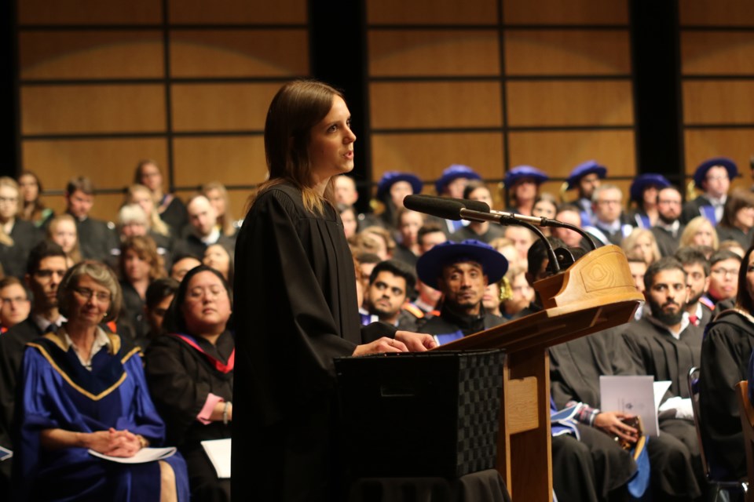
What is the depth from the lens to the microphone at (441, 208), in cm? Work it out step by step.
Opposite edges: (402, 202), (489, 212)
True size parallel to the image plane ~ 23.7 cm
Size in the image = sqrt((489 - 402)**2 + (212 - 202)**2) = 88 px
Focal length ~ 2130 px
Depth = focal length * true size / size in the image = 2130 * 23.7 / 88 = 573.6 cm
